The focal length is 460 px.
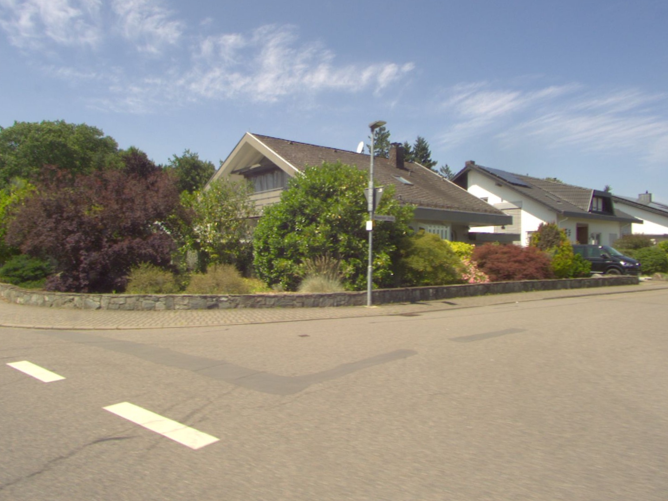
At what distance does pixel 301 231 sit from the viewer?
16812 millimetres

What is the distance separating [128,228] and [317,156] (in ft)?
39.0

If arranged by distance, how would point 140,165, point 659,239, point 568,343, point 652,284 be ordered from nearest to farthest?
point 568,343 < point 652,284 < point 659,239 < point 140,165

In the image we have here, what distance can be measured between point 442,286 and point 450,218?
28.6 ft

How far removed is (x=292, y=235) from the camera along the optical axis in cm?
1622

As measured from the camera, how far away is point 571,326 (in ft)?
32.7

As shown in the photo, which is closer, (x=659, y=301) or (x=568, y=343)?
(x=568, y=343)

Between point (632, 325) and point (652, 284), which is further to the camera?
point (652, 284)

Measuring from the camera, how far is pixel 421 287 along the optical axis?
1588 centimetres

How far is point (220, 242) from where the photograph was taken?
64.9 ft

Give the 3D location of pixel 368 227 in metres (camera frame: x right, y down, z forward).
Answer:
(1.11, -0.74, 15.27)

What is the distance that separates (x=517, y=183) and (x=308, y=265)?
26322mm

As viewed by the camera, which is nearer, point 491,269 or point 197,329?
point 197,329

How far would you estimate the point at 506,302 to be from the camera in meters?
15.0

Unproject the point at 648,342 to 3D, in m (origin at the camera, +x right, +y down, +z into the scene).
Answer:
(5.44, 1.54, 8.34)

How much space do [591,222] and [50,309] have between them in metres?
38.2

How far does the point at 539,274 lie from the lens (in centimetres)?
1920

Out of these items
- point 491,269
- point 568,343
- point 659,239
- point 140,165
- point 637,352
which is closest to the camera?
point 637,352

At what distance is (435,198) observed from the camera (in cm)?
2518

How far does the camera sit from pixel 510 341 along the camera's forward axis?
806cm

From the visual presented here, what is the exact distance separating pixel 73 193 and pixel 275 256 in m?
7.26

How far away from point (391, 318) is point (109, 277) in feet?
30.3

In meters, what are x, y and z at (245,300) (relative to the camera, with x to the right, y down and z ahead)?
(-2.42, 1.31, 12.30)
